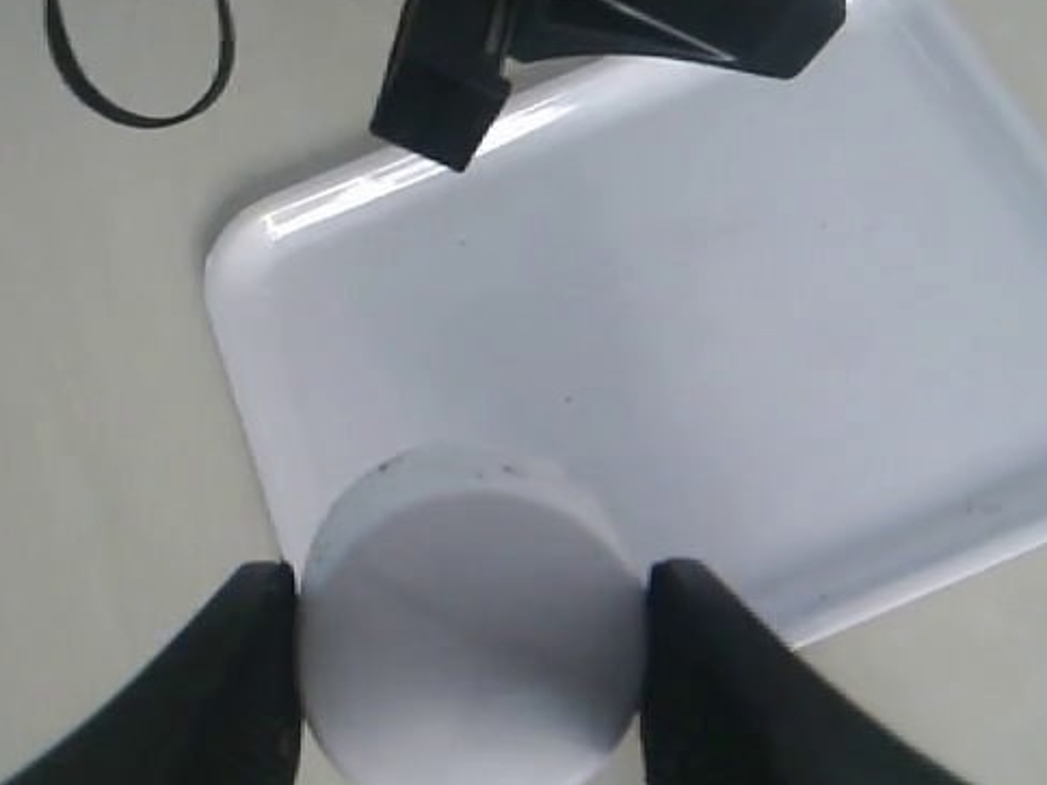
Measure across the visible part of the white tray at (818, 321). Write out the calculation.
Real span: about 20.2 cm
Edge pixels: (576, 75), (806, 640)
Span in pixels = sqrt((806 - 576)^2 + (640 - 75)^2) = 610 px
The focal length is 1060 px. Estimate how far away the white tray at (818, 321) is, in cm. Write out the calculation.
Depth = focal length * real span / span in pixels = 1060 * 20.2 / 610 = 35.1 cm
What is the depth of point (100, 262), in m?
0.382
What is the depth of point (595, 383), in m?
0.337
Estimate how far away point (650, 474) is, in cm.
32.3
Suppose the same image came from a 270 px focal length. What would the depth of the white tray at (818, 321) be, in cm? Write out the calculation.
Depth = focal length * real span / span in pixels = 270 * 20.2 / 610 = 8.9 cm
